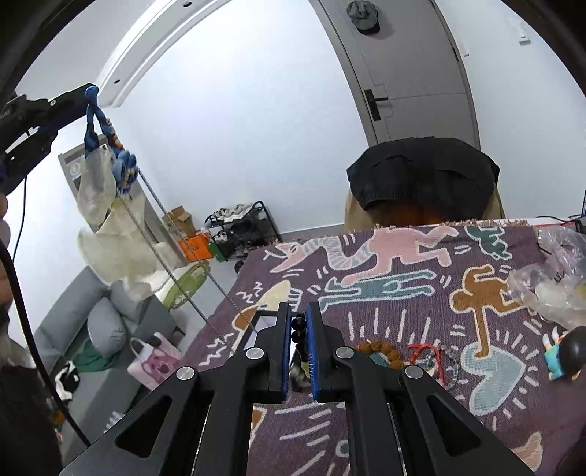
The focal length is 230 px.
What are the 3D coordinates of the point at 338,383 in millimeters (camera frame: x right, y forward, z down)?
(15, 69, 46)

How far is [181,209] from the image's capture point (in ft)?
7.895

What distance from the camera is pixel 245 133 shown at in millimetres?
1656

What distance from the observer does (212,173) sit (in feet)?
6.539

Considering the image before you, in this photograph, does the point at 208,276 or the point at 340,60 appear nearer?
the point at 340,60

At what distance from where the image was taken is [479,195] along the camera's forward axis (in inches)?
17.86

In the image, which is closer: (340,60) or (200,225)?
(340,60)

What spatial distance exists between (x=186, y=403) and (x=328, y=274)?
1.494 ft

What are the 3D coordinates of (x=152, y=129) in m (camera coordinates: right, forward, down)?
(-1.556, 1.806, -1.324)

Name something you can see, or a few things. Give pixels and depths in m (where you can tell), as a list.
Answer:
- tassels (125,172): 0.117 m
- pouch (114,234)
- orange bag (196,247): 2.539 m
- rug (403,286): 0.385 m
- thin chain (176,282)
- desk (513,432)

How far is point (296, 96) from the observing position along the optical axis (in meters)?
1.370

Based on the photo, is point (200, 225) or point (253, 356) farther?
point (200, 225)

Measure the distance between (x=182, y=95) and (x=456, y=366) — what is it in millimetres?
2427

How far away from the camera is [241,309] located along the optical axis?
0.495 meters

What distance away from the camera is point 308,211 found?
197.9 centimetres

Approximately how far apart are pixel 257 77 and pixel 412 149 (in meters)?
1.428

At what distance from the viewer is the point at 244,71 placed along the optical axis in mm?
1309

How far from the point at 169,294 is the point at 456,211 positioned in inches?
105.36
